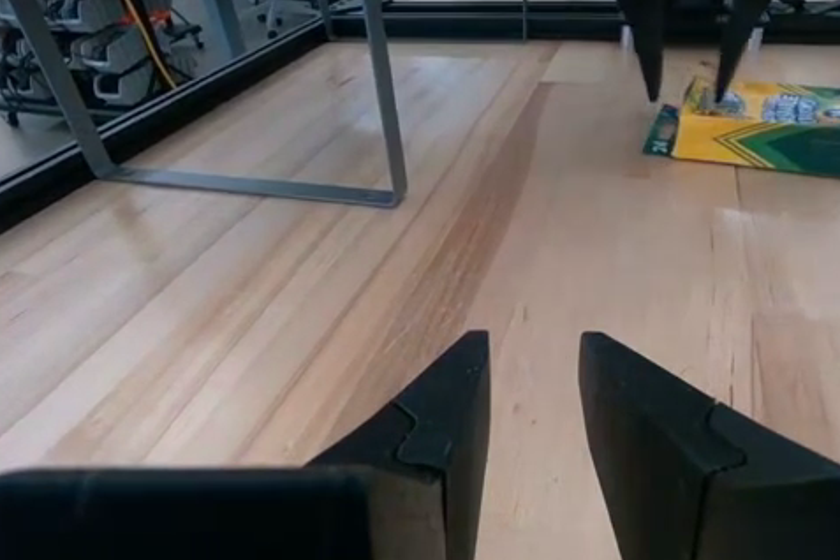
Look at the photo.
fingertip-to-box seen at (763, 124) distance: 26.1 centimeters.
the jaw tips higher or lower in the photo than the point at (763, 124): Lower.
